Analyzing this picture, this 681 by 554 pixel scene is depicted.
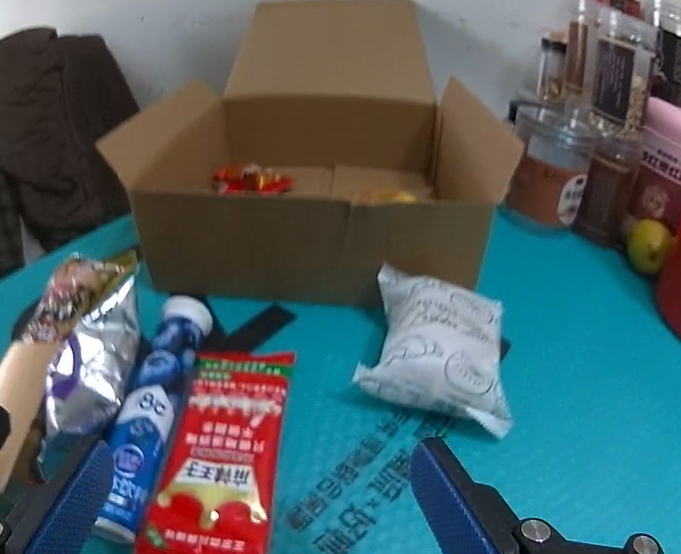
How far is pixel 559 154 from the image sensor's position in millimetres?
343

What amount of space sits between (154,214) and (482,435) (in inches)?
9.42

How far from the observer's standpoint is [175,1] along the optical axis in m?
0.763

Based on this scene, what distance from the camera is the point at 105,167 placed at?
30.58 inches

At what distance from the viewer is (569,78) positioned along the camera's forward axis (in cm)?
37.6

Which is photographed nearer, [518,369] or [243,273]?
[518,369]

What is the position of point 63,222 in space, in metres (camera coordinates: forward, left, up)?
(0.701, 0.527, 0.118)

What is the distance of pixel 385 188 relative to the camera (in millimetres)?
442

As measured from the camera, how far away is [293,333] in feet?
0.897

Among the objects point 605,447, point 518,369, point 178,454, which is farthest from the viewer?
point 518,369

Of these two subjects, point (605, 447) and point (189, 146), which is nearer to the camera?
point (605, 447)

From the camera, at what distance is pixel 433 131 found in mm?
443

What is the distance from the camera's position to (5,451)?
14.5cm

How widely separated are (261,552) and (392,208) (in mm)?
188

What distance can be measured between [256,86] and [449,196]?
0.786ft

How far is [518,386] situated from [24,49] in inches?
37.36

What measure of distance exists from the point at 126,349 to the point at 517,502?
0.222 metres

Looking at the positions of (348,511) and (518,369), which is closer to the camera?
(348,511)

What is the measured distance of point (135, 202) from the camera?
251mm

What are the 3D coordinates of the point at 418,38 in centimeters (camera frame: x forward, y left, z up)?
(48.2, -11.0, 30.2)

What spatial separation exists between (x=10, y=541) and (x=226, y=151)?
458 millimetres

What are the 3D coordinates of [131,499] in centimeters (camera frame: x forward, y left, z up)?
(15.4, 9.0, -9.9)

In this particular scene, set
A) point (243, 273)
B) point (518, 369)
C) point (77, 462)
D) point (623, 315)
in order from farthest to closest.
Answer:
point (623, 315), point (243, 273), point (518, 369), point (77, 462)
